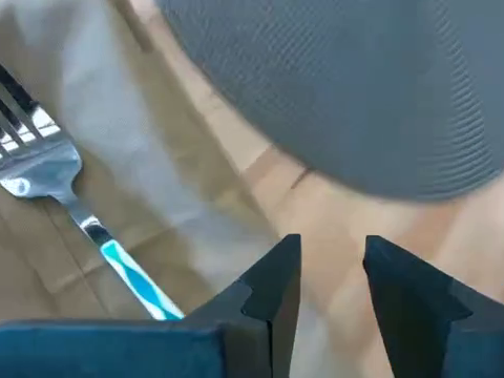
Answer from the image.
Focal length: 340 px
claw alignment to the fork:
left by 124 mm / up by 29 mm
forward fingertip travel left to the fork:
36 mm
